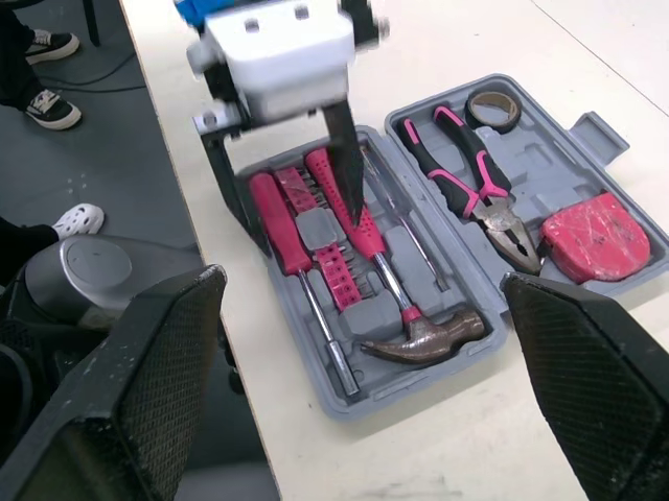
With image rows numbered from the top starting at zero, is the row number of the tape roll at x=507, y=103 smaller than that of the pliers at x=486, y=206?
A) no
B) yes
B)
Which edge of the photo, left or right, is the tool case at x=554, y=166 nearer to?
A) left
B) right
B)
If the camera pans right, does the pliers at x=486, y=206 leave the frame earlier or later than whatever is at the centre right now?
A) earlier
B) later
B)
